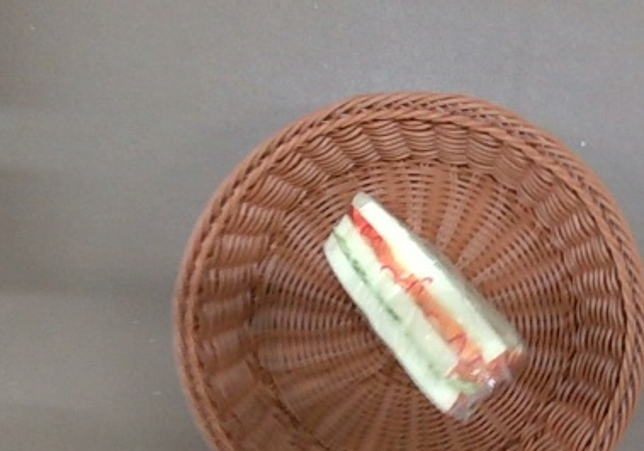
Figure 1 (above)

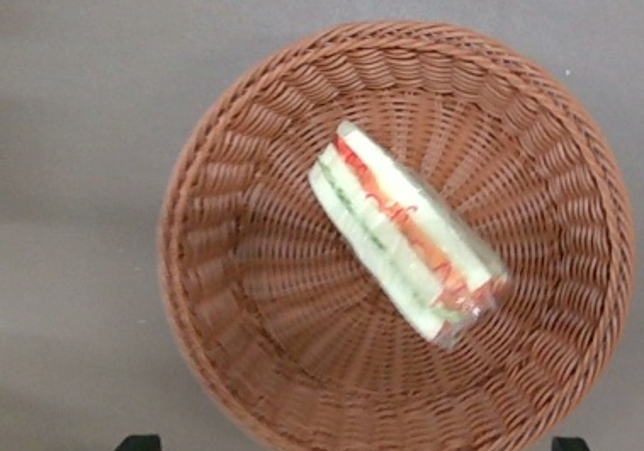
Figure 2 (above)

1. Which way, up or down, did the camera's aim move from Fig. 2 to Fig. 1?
up
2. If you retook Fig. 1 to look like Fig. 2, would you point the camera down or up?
down
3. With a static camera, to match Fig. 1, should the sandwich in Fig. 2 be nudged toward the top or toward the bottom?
toward the bottom
